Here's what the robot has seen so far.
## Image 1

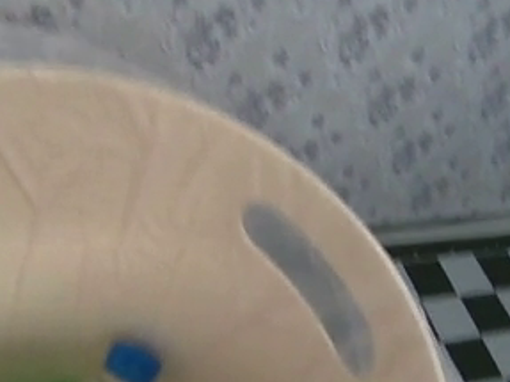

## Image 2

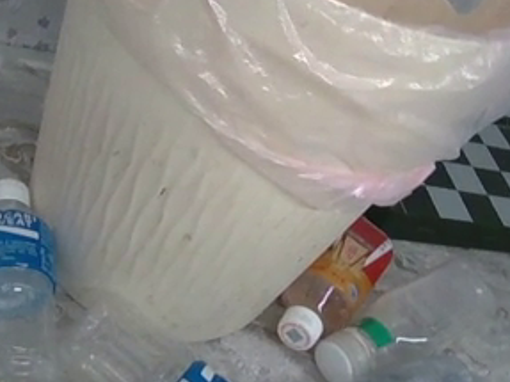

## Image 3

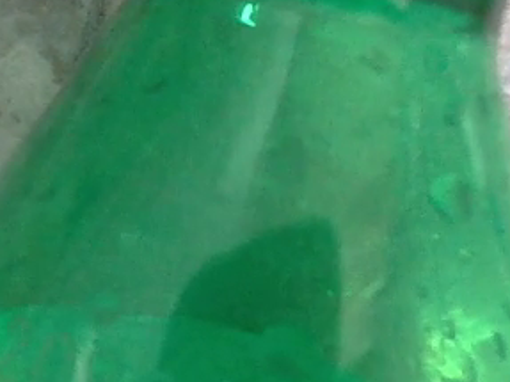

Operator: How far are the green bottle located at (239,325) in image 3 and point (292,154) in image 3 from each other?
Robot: That's roughly 17 mm.
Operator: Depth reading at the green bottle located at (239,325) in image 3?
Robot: The depth is 60 mm.
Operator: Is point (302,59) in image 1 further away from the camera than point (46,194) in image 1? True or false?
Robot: true
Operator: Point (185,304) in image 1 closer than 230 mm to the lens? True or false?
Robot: false
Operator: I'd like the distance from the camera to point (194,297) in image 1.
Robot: Roughly 364 mm.
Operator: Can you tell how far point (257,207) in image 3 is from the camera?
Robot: About 64 mm.
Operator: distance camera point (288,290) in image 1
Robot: 319 mm, roughly.
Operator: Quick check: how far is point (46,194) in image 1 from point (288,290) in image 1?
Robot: It's about 125 mm.
